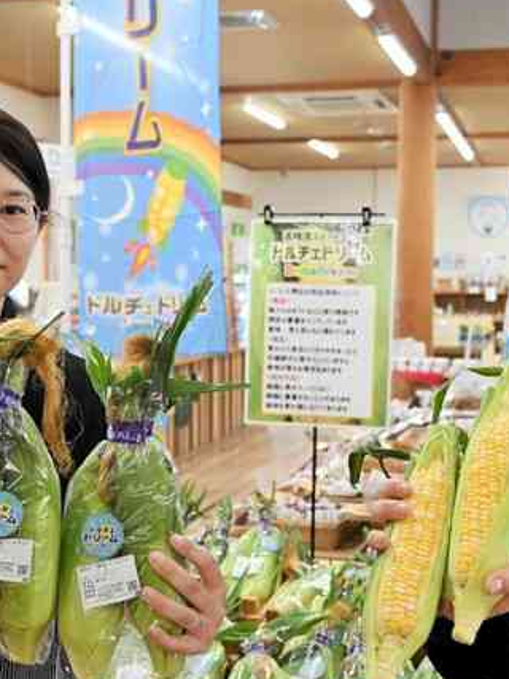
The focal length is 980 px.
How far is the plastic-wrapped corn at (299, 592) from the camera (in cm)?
263.1
